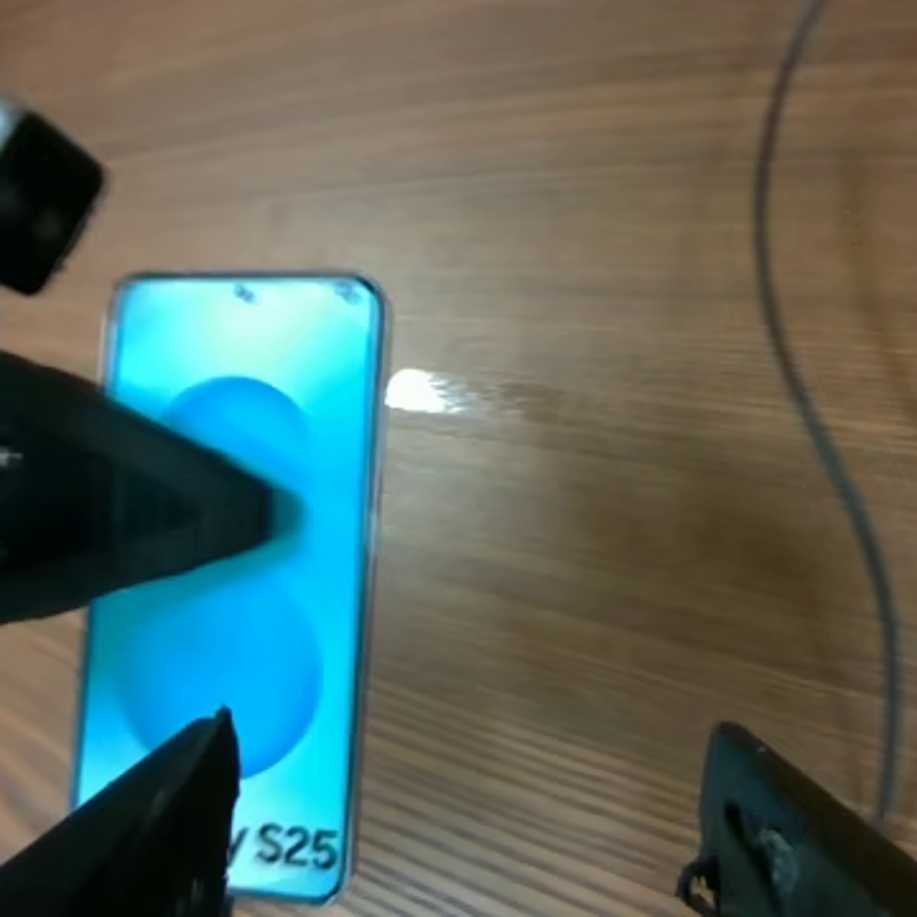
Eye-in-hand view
What lateral correction lines the TCP up with the phone in centimetres? Count right as positive.
-5.4
Determine the vertical component, in the gripper camera image, of the phone's offset from the gripper's pointing line. I need it in centimetres. Use signs: + is up.
+1.1
Looking down the gripper's axis, how far ahead of the tips is the phone in centimetres?
11.9
